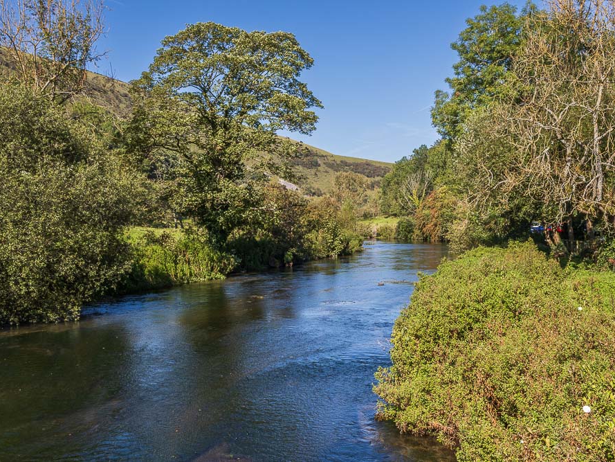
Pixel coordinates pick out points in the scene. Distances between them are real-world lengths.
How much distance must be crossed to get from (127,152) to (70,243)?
1466cm

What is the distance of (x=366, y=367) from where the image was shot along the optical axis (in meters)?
13.2

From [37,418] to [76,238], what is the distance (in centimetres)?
1043

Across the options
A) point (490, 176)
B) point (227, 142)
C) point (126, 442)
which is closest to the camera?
point (126, 442)

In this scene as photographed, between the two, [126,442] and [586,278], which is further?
[586,278]

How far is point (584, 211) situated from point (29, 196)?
21071 millimetres

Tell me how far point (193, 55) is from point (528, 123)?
20857 millimetres

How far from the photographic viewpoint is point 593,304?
10.3 metres

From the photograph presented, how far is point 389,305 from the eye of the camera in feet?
71.6

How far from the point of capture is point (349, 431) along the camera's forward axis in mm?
9292

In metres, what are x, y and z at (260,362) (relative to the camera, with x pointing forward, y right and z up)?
(13.97, -1.34, -3.74)

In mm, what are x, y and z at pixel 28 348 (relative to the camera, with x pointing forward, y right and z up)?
(15760, -8946, -3743)

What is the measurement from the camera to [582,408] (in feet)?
18.6

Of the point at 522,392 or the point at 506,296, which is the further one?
the point at 506,296

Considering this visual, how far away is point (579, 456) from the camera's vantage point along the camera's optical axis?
494cm

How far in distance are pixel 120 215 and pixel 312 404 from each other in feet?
50.6

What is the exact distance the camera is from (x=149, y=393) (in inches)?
457

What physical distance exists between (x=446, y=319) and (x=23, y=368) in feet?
38.2

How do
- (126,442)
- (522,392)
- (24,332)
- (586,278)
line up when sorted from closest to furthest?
(522,392), (126,442), (586,278), (24,332)

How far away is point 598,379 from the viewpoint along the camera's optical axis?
19.5 feet

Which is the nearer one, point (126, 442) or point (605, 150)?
point (126, 442)

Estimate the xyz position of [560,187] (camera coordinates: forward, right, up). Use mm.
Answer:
(17988, 9314, 1603)

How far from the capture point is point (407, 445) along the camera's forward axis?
848cm
